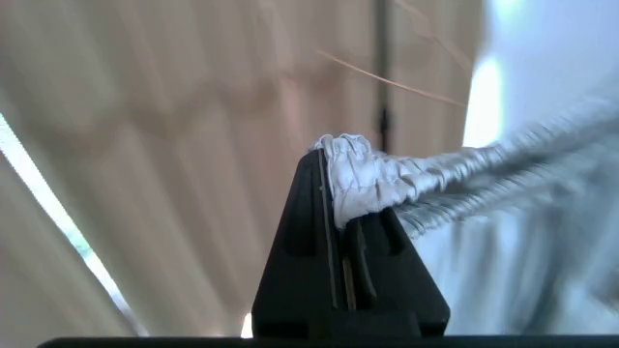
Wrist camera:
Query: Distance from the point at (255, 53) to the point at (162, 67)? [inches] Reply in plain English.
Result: The Euclidean distance from the point at (162, 67) to the point at (255, 53) measures 8.3 inches.
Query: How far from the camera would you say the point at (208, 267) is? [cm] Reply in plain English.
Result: The depth of the point at (208, 267) is 89.2 centimetres.
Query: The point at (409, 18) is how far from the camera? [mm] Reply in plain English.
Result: Measured from the camera, the point at (409, 18) is 937 millimetres away.
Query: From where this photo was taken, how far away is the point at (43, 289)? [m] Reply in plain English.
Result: The camera sees the point at (43, 289) at a depth of 0.728 metres.
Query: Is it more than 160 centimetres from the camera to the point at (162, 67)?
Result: no
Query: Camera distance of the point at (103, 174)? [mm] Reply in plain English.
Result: The estimated depth of the point at (103, 174) from the camera is 683 millimetres.
